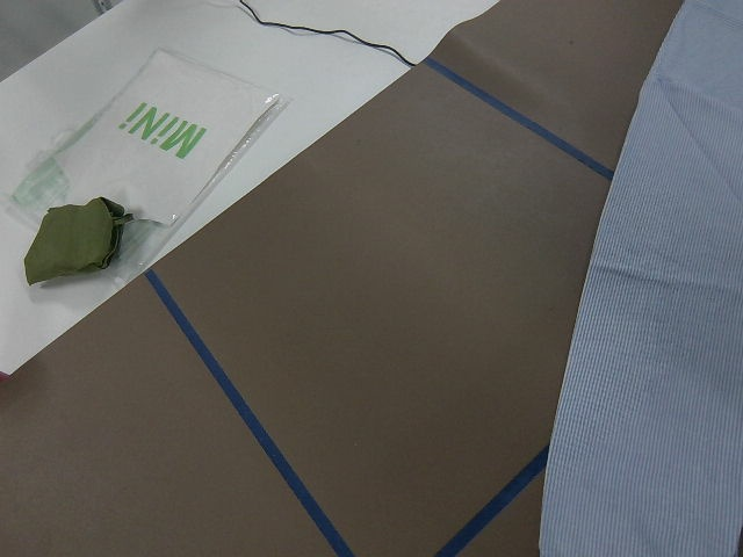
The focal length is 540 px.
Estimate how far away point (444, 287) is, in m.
0.497
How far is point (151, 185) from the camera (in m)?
0.779
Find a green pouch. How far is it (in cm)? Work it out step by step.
Pixel: (76, 238)
Opposite edges: (29, 248), (124, 229)
Size in the image = √((124 - 29)² + (248 - 229)²) = 97 px
Actual size ≈ 12.6 cm
Depth = focal length × actual size / size in the image = 540 × 12.6 / 97 = 70.1 cm
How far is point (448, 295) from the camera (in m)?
0.492
